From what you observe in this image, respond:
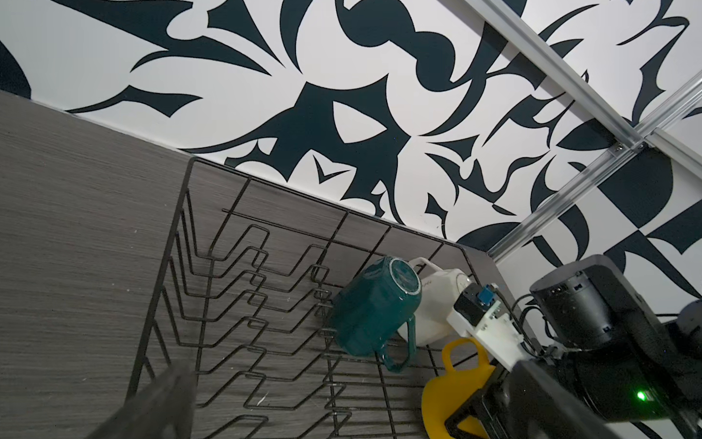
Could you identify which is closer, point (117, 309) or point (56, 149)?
point (117, 309)

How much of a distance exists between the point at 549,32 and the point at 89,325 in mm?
738

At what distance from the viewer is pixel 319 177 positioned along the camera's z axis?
2.127ft

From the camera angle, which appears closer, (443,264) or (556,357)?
(556,357)

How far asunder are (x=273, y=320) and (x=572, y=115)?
706mm

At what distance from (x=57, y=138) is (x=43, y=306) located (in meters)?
0.219

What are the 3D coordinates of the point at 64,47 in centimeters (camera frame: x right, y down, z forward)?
(-37.6, -21.1, 40.6)

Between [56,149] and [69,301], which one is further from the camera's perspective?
[56,149]

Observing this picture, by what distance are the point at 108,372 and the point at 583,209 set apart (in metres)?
0.968

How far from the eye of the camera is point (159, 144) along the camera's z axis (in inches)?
20.62

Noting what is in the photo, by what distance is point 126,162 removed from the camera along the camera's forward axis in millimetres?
437

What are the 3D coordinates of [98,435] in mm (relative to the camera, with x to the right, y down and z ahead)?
(-51, 40, 68)

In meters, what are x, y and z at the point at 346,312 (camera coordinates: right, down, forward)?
(-0.005, 0.107, 0.413)

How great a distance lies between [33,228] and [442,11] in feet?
1.895

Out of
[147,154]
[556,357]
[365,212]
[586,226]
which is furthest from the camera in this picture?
[586,226]

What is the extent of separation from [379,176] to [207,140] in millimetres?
339

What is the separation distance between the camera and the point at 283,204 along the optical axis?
57.0 cm

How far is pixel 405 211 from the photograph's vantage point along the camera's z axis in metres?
0.776

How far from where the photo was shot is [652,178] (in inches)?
28.26

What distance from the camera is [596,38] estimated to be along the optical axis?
55.9cm

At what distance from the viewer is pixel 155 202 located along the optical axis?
0.426 m

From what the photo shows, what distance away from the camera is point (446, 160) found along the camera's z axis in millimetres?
695

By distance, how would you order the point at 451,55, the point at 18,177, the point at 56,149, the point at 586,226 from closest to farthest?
the point at 18,177 → the point at 56,149 → the point at 451,55 → the point at 586,226
